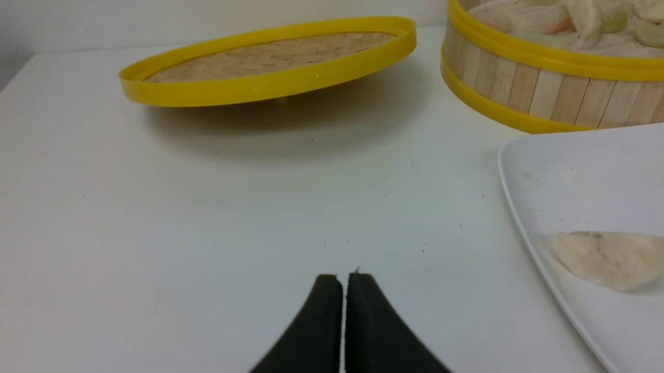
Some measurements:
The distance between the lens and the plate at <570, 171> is 353 mm.
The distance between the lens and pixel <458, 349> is 252 mm.
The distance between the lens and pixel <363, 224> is 323 mm.
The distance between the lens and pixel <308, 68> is 317 mm.
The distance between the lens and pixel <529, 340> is 255 mm.
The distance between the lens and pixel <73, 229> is 326 mm.
